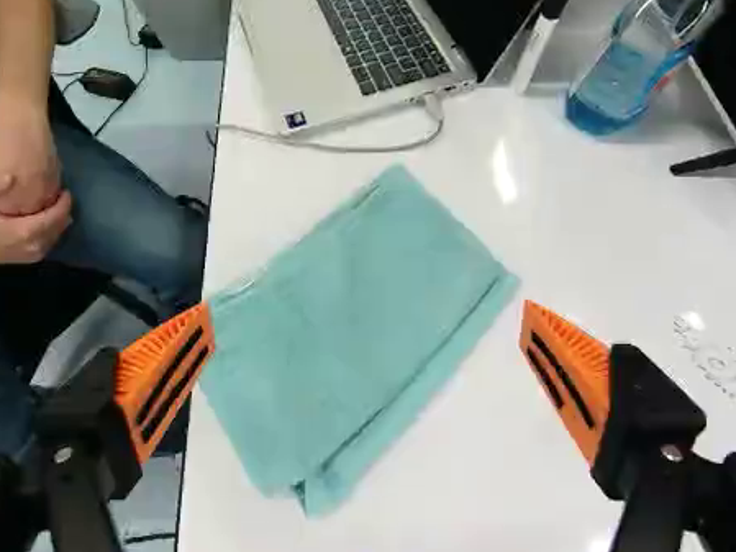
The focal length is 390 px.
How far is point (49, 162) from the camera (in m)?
0.506
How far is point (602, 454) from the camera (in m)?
0.118
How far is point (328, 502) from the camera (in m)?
0.260
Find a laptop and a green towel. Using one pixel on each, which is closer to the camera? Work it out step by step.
Laptop: pixel (363, 23), depth ~ 46.0 cm
Green towel: pixel (340, 339), depth ~ 29.0 cm
Depths: 29.0 < 46.0
Closer: green towel
